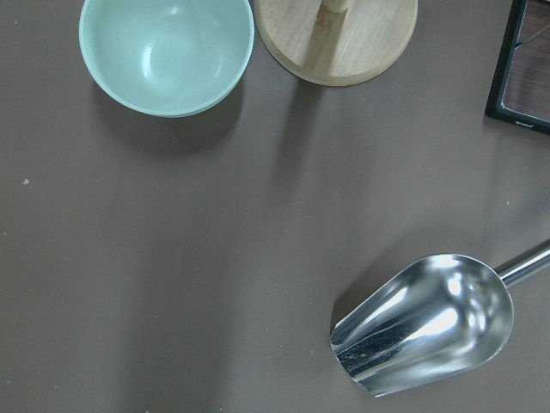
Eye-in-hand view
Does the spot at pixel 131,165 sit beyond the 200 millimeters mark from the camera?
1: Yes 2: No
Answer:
1: Yes
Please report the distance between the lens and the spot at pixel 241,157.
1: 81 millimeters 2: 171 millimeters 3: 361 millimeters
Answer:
3: 361 millimeters
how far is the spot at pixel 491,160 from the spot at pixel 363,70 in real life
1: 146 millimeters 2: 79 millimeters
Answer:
1: 146 millimeters
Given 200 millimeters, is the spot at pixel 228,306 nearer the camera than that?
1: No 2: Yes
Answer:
1: No
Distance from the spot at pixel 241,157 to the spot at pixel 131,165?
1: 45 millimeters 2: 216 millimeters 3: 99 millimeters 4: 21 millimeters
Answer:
3: 99 millimeters
